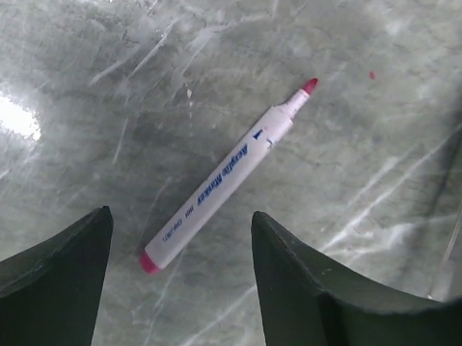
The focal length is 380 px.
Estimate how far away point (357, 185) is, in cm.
19.1
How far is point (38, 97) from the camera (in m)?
0.144
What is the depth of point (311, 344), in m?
0.072
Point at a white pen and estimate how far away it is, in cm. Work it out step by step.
Location: (273, 125)
Opposite edges: (144, 269), (316, 78)
Apparent size = √((316 - 144)² + (269 - 78)²) = 257 px
True size ≈ 11.4 cm
Distance from the camera = focal length × true size / apparent size = 380 × 11.4 / 257 = 16.9 cm
